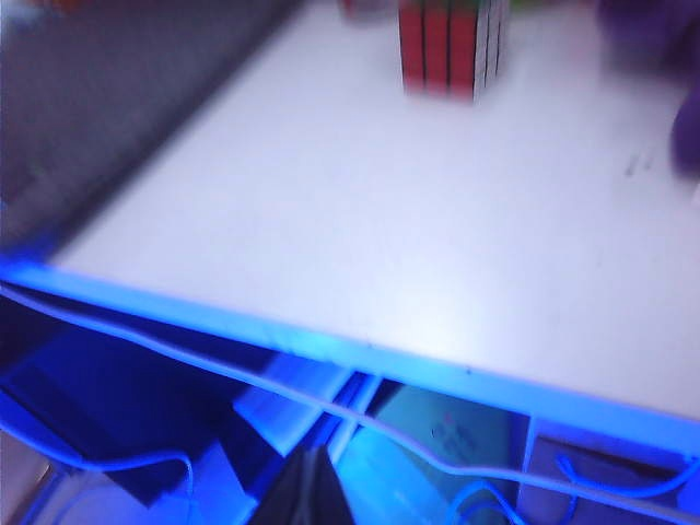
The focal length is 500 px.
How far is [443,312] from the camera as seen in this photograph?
23.1cm

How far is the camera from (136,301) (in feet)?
0.893

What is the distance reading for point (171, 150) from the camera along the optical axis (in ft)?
1.204

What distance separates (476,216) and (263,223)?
0.403 ft

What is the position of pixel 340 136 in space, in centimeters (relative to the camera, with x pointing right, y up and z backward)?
(-1.1, 8.7, -34.8)

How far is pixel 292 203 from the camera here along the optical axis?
30.4 centimetres

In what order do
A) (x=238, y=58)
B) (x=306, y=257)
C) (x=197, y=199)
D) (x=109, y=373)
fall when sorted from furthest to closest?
(x=109, y=373), (x=238, y=58), (x=197, y=199), (x=306, y=257)

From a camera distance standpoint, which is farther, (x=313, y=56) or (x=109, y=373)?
(x=109, y=373)

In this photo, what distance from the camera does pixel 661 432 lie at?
0.187 m

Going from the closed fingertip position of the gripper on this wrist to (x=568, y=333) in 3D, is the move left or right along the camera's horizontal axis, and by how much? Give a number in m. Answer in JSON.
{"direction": "right", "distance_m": 0.100}

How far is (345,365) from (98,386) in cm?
70.8

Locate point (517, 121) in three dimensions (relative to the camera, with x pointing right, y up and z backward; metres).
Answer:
(0.106, 0.091, -0.328)

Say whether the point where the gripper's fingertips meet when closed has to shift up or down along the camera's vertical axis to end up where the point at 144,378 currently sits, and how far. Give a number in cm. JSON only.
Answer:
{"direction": "down", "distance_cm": 16.4}

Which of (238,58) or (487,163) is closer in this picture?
(487,163)

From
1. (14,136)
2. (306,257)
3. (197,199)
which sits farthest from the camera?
(14,136)

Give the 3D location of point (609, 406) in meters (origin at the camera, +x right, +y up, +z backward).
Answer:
(0.097, -0.055, -0.191)

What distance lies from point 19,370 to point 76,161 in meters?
0.499

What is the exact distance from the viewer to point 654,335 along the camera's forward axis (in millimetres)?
207

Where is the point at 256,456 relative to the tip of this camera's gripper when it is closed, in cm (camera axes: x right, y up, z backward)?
(-16.5, -30.5, -77.7)

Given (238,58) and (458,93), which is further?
(238,58)

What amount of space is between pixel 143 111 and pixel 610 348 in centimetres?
34.3

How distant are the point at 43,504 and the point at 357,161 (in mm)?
1157

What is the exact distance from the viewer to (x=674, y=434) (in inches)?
7.27

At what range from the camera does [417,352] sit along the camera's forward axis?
0.218 meters

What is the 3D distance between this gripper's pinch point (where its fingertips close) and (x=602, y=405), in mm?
142

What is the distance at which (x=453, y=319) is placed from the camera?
22.7 centimetres

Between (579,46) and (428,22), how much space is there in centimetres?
13.7
